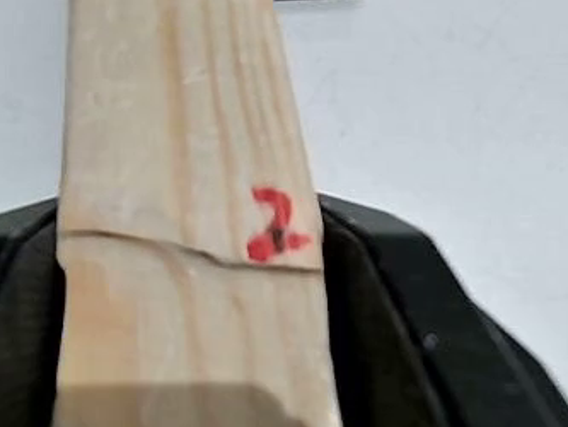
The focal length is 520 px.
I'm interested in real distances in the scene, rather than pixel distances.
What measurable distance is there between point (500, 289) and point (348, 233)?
0.045 m

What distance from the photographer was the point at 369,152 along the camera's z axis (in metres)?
0.118

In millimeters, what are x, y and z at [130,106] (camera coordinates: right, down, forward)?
(-28, -19, 90)

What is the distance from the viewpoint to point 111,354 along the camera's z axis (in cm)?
7.5

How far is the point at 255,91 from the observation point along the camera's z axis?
0.094m

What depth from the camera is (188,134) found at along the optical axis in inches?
3.50

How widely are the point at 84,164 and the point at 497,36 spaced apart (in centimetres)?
10.3

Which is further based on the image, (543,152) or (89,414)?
(543,152)

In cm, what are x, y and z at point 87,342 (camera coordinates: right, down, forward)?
(-2.9, 1.9, 7.4)

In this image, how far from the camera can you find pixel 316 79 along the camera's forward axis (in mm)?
122

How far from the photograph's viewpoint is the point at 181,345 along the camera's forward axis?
76 mm

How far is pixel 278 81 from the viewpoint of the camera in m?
0.096

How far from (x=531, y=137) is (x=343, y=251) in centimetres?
6.5

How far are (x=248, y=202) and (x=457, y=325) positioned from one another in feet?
0.114

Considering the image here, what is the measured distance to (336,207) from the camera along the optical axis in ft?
0.294

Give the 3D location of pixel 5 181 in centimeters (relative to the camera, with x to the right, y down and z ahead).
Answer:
(-6.2, -0.7, 10.8)

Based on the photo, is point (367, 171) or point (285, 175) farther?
point (367, 171)

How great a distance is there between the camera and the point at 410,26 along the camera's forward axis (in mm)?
130

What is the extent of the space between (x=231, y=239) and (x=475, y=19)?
0.299ft

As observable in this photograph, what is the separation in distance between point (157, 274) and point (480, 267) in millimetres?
66
